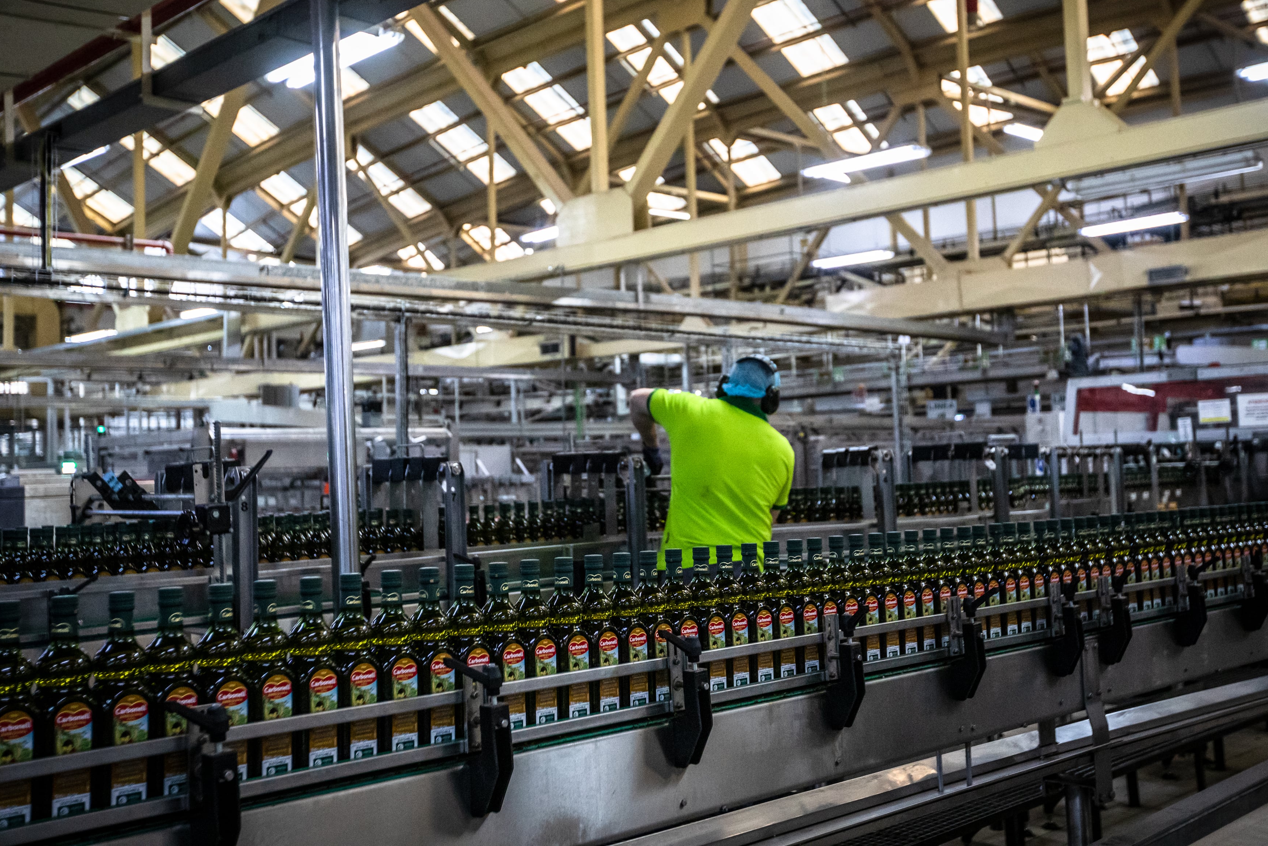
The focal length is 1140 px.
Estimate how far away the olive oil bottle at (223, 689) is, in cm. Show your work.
Opposite edges: (212, 584), (242, 780)
Actual size ≈ 36.1 cm
Size in the image = √((242 − 212)² + (780 − 584)²) = 198 px
Depth = focal length × actual size / size in the image = 1140 × 36.1 / 198 = 207.8 cm
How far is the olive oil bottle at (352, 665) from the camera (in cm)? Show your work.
Opposite edges: (346, 573), (366, 757)
Actual size ≈ 33.9 cm
Size in the image = √((366 − 346)² + (757 − 573)²) = 185 px
Depth = focal length × actual size / size in the image = 1140 × 33.9 / 185 = 208.9 cm
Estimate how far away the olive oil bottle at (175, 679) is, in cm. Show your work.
Opposite edges: (165, 587), (179, 794)
Actual size ≈ 35.9 cm
Size in the image = √((179 − 165)² + (794 − 587)²) = 207 px
Depth = focal length × actual size / size in the image = 1140 × 35.9 / 207 = 197.7 cm
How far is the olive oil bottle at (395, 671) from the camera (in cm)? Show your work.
Opposite edges: (389, 569), (403, 749)
Actual size ≈ 34.1 cm
Size in the image = √((403 − 389)² + (749 − 569)²) = 181 px
Depth = focal length × actual size / size in the image = 1140 × 34.1 / 181 = 214.8 cm
